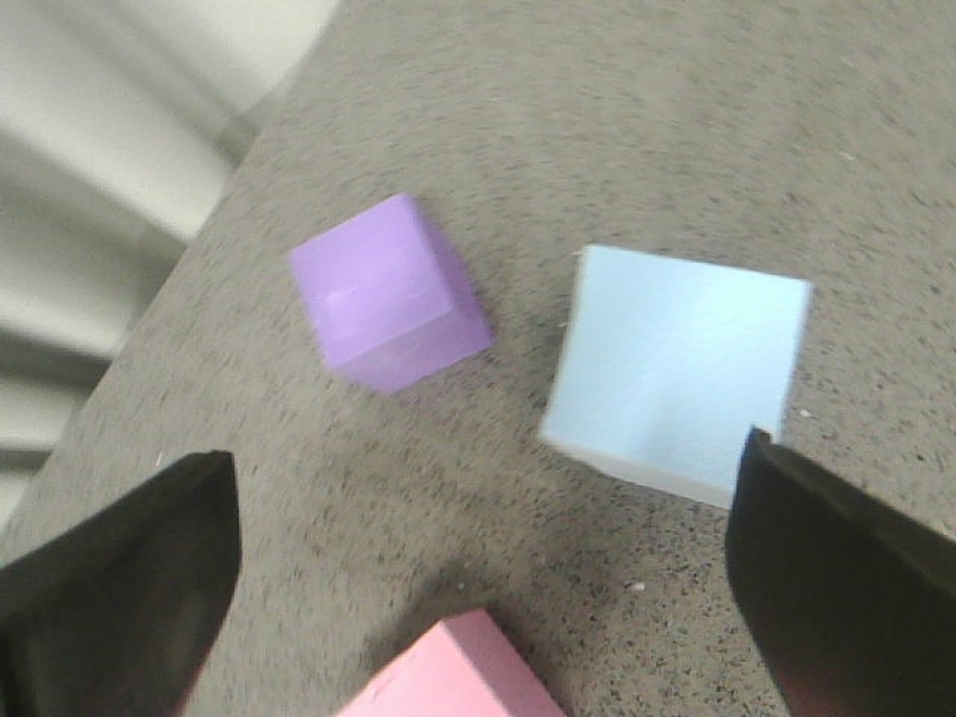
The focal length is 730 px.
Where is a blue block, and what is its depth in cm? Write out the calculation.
Position in the image: (678, 357)
Endpoints: (563, 346), (784, 399)
Apparent span = √((784 − 563)² + (399 − 346)²) = 227 px
True span ≈ 5.8 cm
Distance = focal length × true span / apparent span = 730 × 5.8 / 227 = 18.7 cm
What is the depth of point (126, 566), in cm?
7.5
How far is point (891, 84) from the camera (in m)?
0.32
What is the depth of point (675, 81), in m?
0.35
